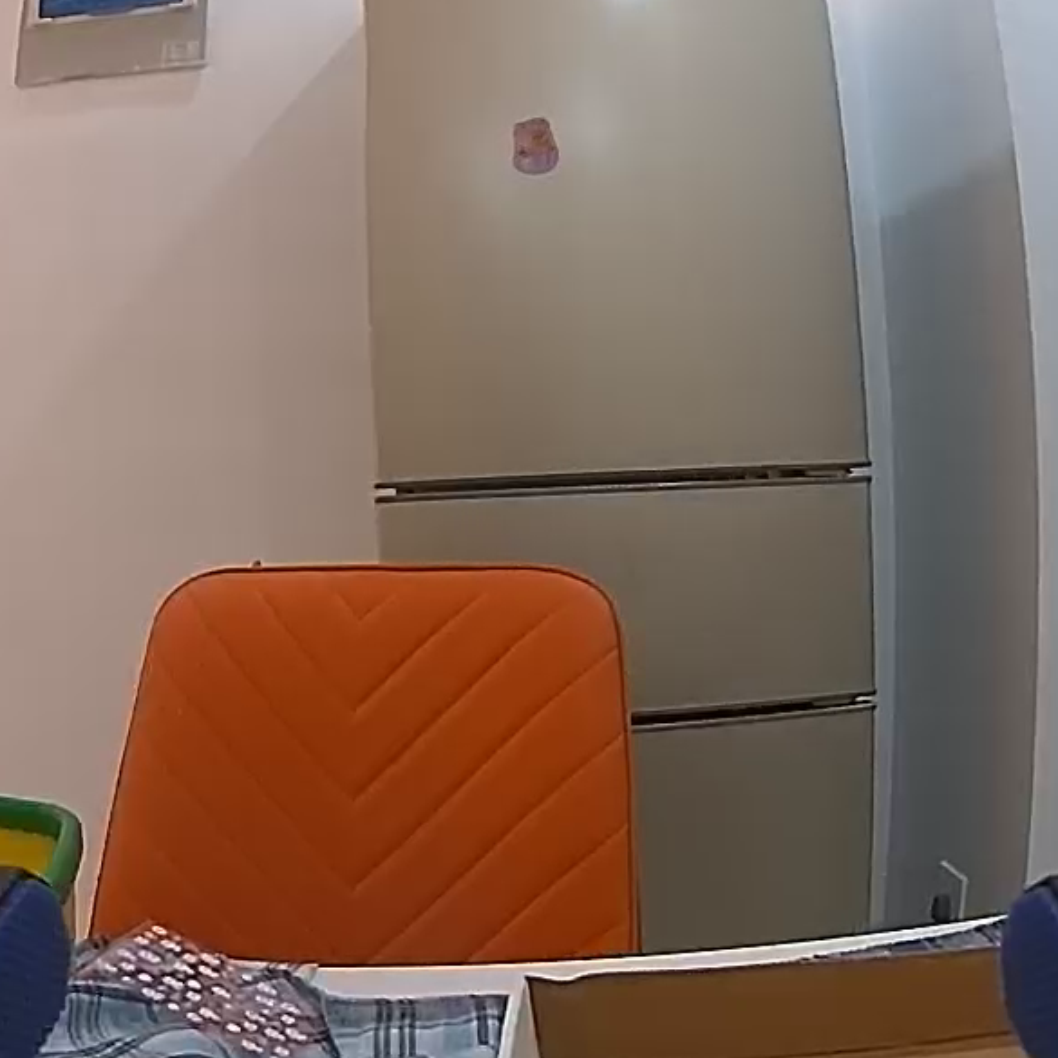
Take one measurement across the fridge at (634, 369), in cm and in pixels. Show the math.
Physical size ≈ 51.4 cm
Opposite edges: (374, 378), (862, 362)
Apparent size = sqrt((862 - 374)^2 + (378 - 362)^2) = 488 px
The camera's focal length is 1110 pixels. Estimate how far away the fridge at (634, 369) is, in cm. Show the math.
Distance from the camera = focal length * physical size / apparent size = 1110 * 51.4 / 488 = 116.9 cm
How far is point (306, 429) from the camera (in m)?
1.60
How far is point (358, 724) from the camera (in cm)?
71.1
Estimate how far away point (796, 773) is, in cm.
115.5
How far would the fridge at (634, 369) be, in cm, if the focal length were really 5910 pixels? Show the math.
Distance from the camera = focal length * physical size / apparent size = 5910 * 51.4 / 488 = 622.5 cm
